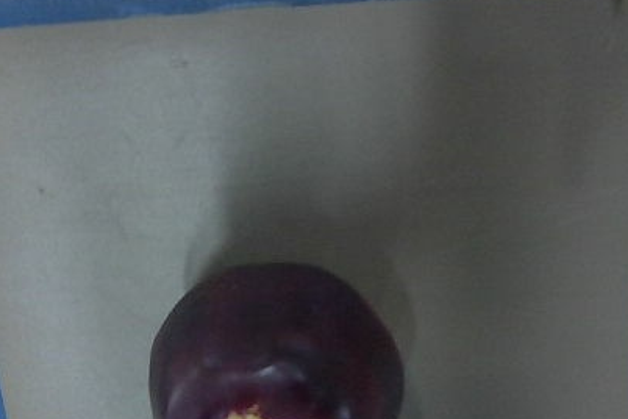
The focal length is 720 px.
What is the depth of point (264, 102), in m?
0.235
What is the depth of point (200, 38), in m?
0.229
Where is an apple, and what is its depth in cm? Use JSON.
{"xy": [275, 376], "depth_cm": 18.2}
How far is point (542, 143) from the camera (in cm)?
24.1
